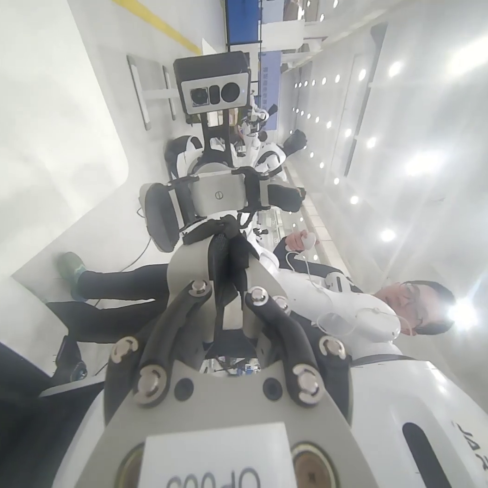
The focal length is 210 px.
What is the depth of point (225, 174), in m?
0.21
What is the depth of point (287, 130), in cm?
660.2
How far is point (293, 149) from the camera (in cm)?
188.8
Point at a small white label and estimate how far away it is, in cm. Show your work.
Location: (250, 456)
Opposite edges: (144, 455), (290, 455)
Apparent span = 290 - 144 = 146 px
Physical span ≈ 3.2 cm
Depth = focal length * physical span / apparent span = 210 * 3.2 / 146 = 4.6 cm
